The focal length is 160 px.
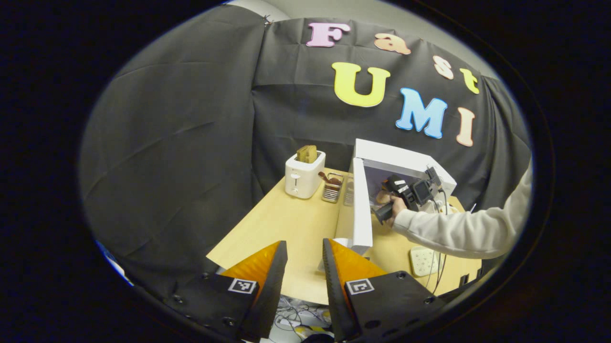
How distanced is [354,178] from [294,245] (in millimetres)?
298

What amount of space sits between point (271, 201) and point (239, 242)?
252mm

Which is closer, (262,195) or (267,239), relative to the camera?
(267,239)

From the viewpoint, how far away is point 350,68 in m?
0.658

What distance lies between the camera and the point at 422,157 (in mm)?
589

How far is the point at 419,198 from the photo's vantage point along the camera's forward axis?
31.6 cm

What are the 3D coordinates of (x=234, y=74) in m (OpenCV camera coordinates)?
(-0.394, -0.632, 0.596)

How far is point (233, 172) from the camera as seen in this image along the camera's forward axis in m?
0.850

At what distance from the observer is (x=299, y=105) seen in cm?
82.5

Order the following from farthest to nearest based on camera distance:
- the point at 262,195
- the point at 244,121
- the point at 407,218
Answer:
the point at 262,195 → the point at 244,121 → the point at 407,218

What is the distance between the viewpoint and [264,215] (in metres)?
0.546

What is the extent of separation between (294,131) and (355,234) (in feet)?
2.689

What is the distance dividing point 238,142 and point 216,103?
301 mm

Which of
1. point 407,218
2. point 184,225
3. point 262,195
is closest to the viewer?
point 407,218

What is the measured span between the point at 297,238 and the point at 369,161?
381 millimetres

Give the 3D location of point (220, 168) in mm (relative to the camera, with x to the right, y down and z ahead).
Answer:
(-472, -42, 754)

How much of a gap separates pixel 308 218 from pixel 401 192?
0.348 meters

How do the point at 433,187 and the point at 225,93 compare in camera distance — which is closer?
the point at 433,187

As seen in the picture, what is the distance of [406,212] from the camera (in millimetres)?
288

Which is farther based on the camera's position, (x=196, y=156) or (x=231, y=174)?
(x=231, y=174)

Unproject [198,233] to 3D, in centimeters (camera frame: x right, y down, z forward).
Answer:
(-62.0, 38.8, 66.6)

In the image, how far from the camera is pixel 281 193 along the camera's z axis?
0.682 metres

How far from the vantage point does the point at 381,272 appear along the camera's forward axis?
74 mm
